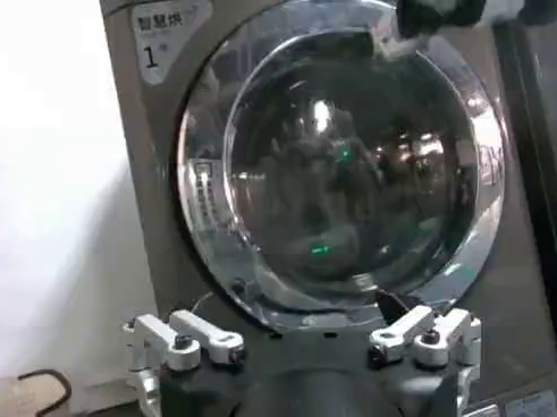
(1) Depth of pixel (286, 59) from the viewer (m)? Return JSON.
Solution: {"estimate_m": 0.661}
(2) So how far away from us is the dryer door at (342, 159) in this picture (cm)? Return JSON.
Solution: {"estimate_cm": 71.2}
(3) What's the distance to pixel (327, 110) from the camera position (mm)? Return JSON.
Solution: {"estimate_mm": 714}
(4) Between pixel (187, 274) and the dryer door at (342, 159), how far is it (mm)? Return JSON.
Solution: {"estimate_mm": 353}
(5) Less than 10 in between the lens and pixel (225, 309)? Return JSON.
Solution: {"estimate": false}
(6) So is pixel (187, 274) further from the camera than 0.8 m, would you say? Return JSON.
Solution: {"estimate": false}
